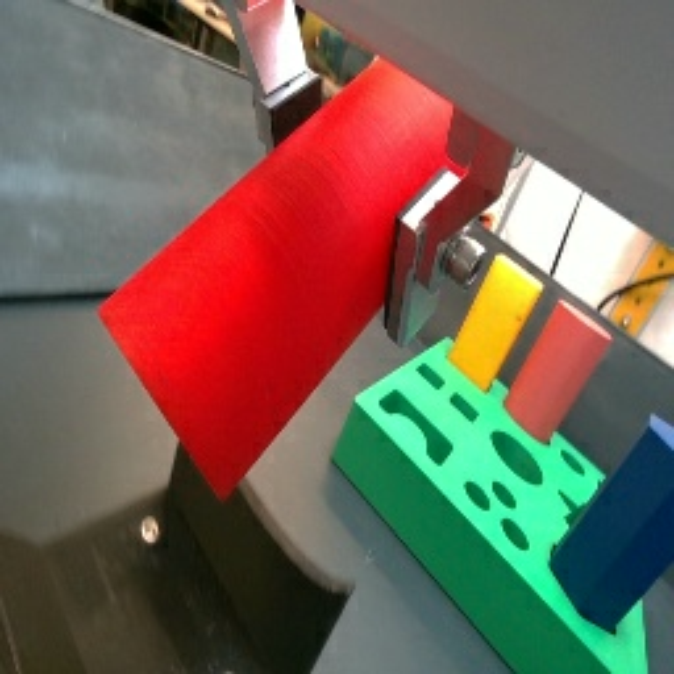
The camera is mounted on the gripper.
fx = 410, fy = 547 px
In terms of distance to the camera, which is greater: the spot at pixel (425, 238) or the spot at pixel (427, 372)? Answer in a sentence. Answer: I'd go with the spot at pixel (427, 372).
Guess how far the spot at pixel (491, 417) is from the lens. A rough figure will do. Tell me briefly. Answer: About 41cm from the camera.
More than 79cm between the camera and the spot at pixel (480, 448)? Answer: No
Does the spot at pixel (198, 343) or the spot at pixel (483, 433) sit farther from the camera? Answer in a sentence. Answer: The spot at pixel (483, 433) sits farther back.
